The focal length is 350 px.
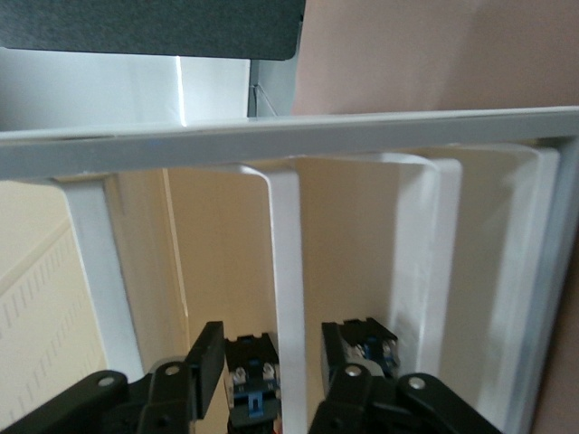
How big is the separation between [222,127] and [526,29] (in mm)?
199

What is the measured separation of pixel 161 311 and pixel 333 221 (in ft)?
0.40

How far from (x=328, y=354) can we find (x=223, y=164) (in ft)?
0.26

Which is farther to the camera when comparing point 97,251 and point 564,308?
point 564,308

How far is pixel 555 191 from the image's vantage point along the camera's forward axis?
173mm

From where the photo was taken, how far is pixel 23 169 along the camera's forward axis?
0.322 feet

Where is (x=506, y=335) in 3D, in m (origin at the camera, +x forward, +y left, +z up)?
(0.201, -0.123, -0.066)

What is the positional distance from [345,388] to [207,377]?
0.06m

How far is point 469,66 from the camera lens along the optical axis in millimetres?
241

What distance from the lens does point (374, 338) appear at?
0.20 m

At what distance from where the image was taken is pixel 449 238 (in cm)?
14.8

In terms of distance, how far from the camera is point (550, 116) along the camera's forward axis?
0.15 meters

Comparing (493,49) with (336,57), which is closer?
(493,49)

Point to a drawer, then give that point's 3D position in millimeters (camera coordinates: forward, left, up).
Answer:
(286, 271), at (131, 2, -19)

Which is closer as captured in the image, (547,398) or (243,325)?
(547,398)

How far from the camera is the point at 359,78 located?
15.04 inches

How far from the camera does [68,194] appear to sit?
0.355 feet

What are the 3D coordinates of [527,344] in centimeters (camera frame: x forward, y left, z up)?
(19.8, -13.4, -7.1)
